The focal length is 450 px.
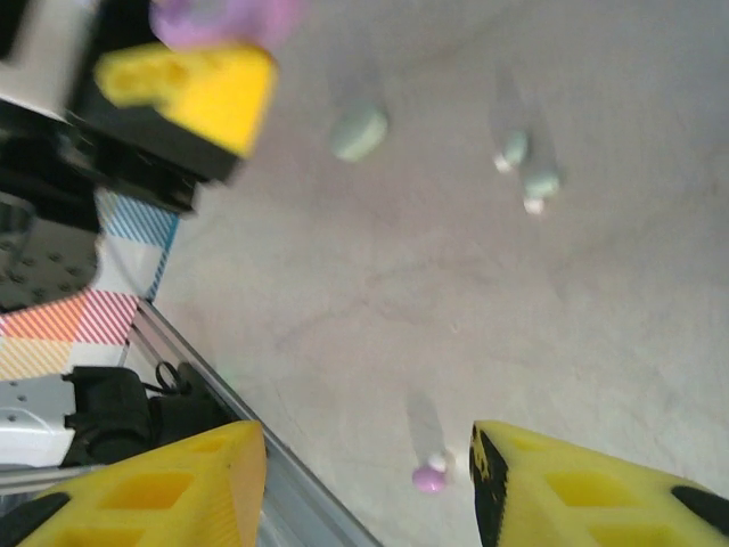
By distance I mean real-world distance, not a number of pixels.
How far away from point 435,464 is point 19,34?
0.998 feet

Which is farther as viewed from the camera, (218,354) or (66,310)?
(66,310)

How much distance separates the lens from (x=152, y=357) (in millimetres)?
645

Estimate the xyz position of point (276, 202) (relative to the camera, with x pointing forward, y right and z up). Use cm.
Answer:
(49.6, -9.2, 8.1)

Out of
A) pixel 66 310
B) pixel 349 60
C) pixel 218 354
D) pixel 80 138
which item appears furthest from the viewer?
pixel 66 310

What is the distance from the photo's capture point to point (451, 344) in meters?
0.306

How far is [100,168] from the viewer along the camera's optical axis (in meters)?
0.186

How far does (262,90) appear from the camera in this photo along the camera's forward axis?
15.4 centimetres

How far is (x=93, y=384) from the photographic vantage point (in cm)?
39.9

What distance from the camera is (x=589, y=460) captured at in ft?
0.233

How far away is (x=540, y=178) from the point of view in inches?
10.81

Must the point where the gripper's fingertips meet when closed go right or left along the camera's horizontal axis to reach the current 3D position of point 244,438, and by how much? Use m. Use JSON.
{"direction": "left", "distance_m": 0.022}

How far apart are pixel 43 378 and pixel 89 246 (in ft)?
0.614

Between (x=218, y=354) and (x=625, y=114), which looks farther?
(x=218, y=354)

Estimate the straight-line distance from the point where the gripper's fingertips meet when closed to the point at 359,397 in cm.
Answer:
26.9

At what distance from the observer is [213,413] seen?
475 millimetres

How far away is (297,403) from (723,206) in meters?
0.335

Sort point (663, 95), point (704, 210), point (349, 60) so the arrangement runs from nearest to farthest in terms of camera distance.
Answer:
point (704, 210)
point (663, 95)
point (349, 60)

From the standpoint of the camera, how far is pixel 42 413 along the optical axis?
1.171ft

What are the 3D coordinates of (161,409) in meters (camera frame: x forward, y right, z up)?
(0.436, -0.194, -0.132)

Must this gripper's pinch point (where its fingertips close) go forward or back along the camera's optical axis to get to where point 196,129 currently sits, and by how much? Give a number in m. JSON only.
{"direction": "forward", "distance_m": 0.064}

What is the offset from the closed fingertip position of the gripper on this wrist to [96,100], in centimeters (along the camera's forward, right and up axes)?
(6.7, -9.7, 9.8)

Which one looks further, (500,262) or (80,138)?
(500,262)

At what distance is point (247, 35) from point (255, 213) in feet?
1.283

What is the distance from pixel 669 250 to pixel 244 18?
0.225 m

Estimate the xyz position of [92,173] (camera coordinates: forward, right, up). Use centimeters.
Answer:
(18.8, -11.3, 4.3)

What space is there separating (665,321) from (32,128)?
0.314m
